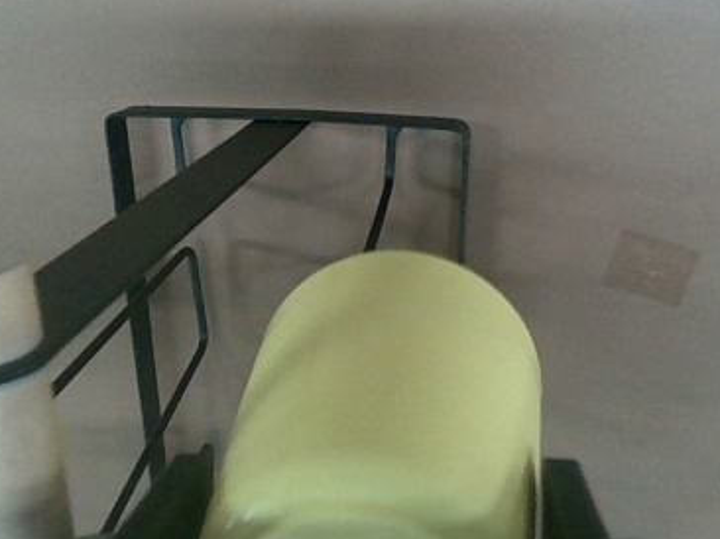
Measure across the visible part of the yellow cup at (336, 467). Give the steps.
Real size ≈ 5.8 cm
Edge pixels: (224, 462), (536, 477)
Size in the image = √((536 − 224)² + (477 − 462)²) = 312 px
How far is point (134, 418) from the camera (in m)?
0.330
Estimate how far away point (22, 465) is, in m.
0.120
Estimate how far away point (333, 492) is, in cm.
12.2
